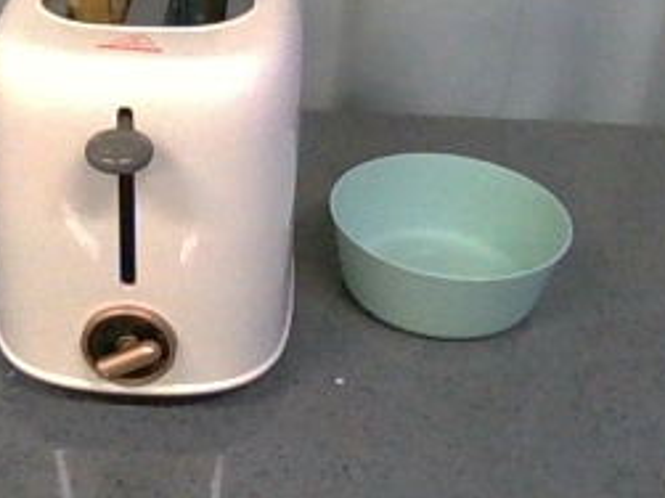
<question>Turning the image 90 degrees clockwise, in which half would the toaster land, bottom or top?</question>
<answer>Top.</answer>
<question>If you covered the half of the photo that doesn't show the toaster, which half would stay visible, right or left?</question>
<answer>Left.</answer>
